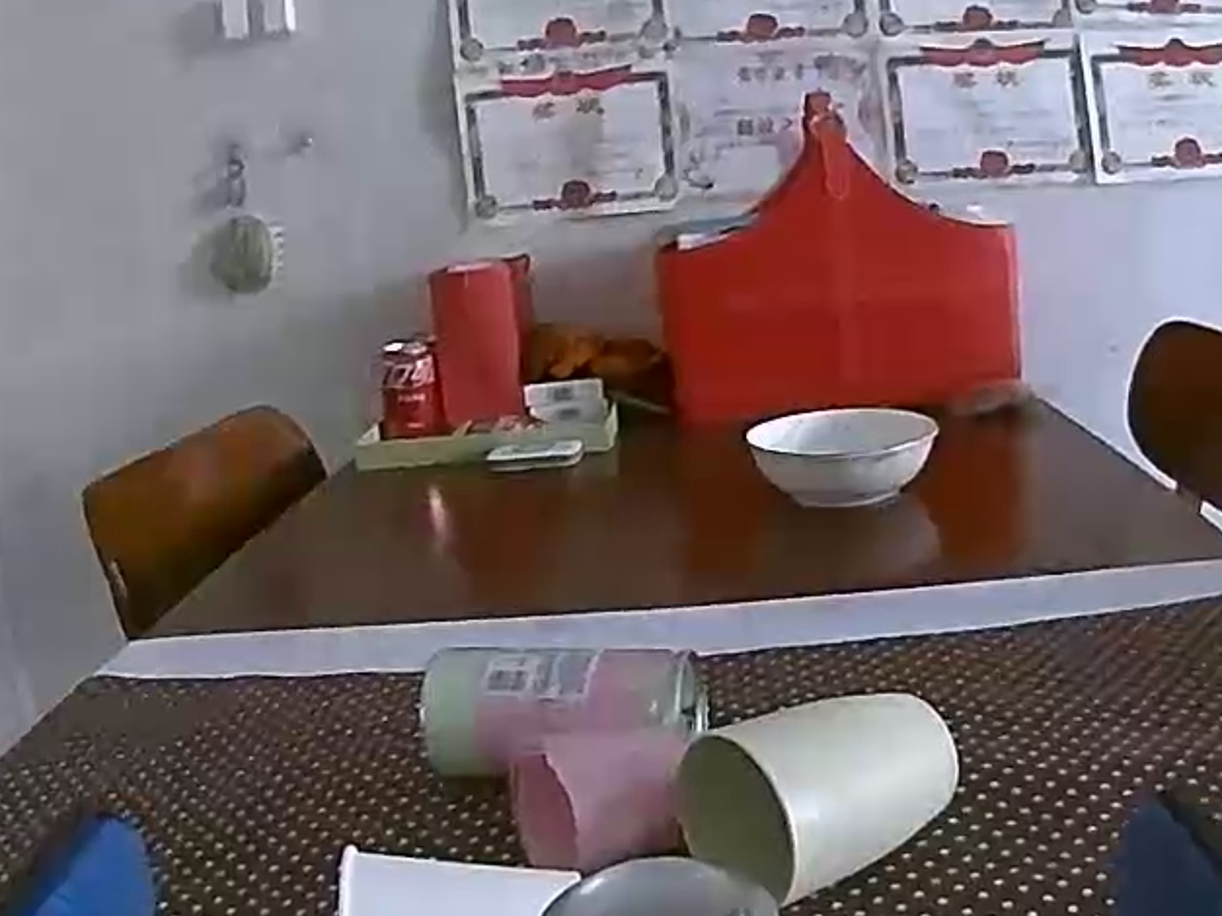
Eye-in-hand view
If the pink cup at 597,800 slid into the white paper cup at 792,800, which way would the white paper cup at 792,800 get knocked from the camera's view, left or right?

right

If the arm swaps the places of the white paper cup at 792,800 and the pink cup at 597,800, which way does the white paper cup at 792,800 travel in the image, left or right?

left

